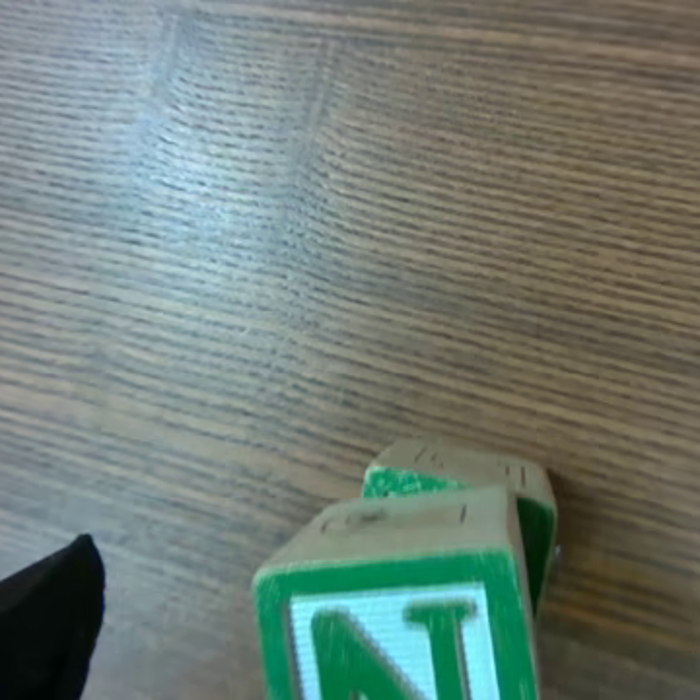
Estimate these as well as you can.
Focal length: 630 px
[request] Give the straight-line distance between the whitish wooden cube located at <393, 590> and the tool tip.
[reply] 1.1 inches
